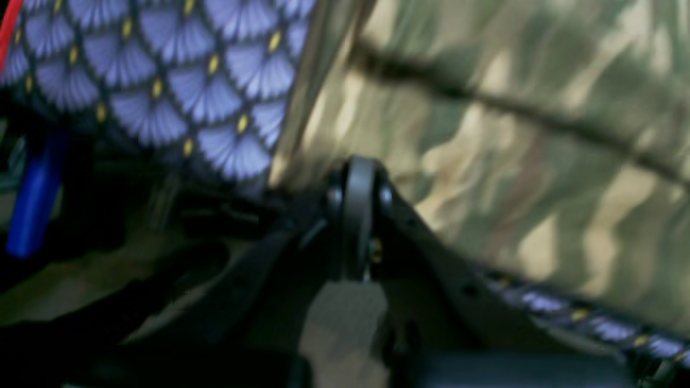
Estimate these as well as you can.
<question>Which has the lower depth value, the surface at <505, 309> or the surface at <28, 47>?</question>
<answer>The surface at <505, 309></answer>
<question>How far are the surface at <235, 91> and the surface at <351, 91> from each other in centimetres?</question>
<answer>About 5.1 centimetres</answer>
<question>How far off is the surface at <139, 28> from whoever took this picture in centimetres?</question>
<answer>About 12.5 centimetres</answer>
